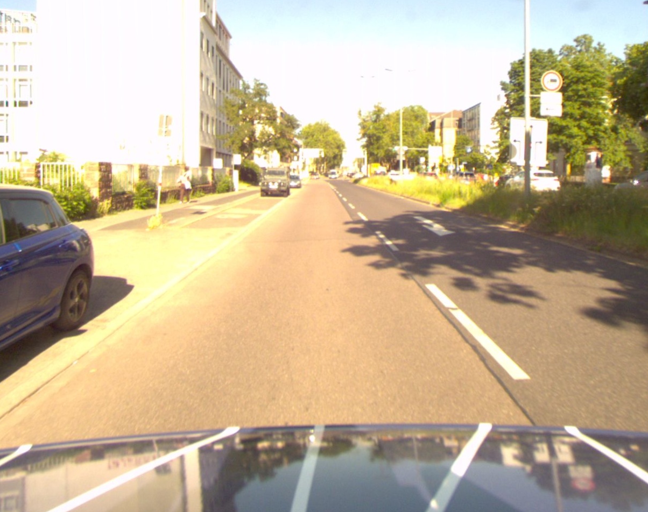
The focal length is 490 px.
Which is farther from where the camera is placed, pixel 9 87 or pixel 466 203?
pixel 9 87

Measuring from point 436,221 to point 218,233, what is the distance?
21.7 ft

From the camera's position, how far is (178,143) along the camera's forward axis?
40244mm

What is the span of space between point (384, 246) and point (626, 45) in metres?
31.6

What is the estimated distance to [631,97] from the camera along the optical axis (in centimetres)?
3046

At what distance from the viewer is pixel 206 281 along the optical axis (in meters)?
7.99

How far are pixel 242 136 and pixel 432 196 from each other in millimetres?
29660

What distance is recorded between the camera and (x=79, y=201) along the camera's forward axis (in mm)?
14232

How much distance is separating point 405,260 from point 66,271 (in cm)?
583

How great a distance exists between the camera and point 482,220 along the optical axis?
49.3ft

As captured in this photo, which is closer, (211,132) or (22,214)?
(22,214)

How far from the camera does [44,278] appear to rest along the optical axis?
450 cm

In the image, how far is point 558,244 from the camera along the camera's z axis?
10.3 metres

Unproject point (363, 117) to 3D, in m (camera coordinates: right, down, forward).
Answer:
(4.81, -17.00, 58.11)

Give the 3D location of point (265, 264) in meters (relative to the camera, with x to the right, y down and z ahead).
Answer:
(-1.11, 0.11, 9.27)

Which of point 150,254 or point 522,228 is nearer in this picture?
point 150,254

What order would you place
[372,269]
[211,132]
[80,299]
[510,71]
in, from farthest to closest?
[510,71] → [211,132] → [372,269] → [80,299]

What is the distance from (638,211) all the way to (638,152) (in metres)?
67.8

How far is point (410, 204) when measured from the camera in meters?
22.7

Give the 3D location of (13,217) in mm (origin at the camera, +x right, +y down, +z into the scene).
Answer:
(-2705, -356, 4243)

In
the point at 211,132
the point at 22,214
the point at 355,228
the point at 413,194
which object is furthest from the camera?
the point at 211,132

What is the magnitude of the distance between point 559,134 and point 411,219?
3626cm

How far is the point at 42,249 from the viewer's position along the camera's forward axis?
4.64m
